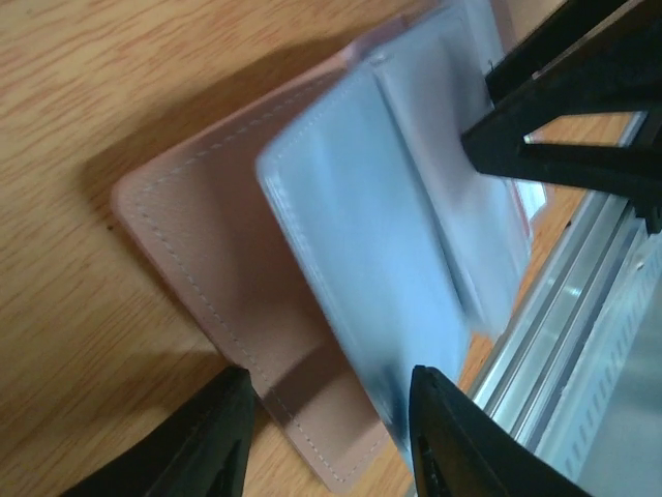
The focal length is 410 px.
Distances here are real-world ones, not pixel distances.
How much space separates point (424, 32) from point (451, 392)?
3.70 inches

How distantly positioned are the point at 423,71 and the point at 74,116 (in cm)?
8.5

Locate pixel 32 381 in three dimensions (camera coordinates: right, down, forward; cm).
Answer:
(-5.3, 2.5, 7.3)

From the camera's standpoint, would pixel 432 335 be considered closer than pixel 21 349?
No

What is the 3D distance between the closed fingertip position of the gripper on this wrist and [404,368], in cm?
2.0

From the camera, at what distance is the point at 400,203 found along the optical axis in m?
0.10

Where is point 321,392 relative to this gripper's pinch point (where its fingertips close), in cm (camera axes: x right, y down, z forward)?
(-0.2, 0.7, 1.8)

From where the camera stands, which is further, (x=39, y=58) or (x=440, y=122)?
(x=440, y=122)

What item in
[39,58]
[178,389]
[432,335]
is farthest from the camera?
[432,335]

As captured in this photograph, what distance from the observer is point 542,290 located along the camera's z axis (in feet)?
0.65

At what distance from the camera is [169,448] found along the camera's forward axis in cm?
6.1

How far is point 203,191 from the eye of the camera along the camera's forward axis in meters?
0.09

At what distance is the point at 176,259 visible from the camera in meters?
0.09

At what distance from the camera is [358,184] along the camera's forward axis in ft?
0.30

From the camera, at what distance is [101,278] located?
3.08 inches

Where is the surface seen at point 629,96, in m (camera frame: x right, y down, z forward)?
(0.084, -0.042, 0.112)

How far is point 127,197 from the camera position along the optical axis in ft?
0.26

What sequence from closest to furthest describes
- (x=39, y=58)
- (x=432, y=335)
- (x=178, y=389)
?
(x=39, y=58) < (x=178, y=389) < (x=432, y=335)

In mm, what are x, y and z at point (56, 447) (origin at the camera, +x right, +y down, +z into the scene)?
(-51, 38, 76)

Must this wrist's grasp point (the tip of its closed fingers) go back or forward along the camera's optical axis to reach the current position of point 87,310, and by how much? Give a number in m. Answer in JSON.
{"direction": "back", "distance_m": 0.018}

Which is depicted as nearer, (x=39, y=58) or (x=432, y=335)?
(x=39, y=58)

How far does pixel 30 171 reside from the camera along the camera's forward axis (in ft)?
0.23

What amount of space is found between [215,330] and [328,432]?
0.05m

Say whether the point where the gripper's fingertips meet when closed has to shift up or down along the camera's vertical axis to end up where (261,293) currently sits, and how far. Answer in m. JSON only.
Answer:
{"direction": "up", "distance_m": 0.022}

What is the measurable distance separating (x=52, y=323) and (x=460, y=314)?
4.13 inches

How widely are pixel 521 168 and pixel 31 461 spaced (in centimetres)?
13.3

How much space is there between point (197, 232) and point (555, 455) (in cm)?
23.1
